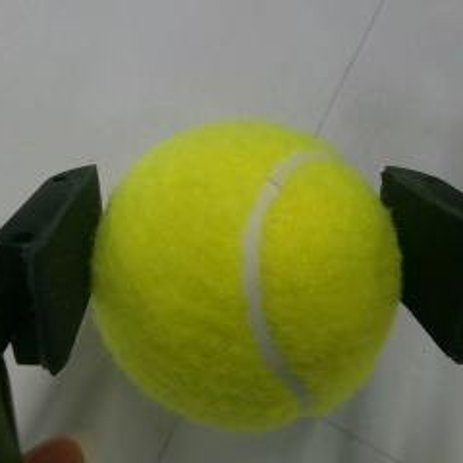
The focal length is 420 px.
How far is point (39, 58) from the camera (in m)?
0.14
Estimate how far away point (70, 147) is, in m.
0.14
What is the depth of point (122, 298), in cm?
6.8
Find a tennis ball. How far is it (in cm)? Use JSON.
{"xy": [247, 253], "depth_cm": 5.9}
